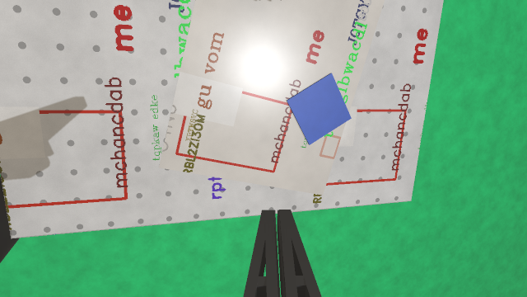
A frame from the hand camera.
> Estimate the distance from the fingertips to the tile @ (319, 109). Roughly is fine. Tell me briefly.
About 344 millimeters.
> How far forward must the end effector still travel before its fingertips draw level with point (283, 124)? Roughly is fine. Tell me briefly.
297 millimeters forward.
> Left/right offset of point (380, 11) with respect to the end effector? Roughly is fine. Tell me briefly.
151 millimeters right or so.
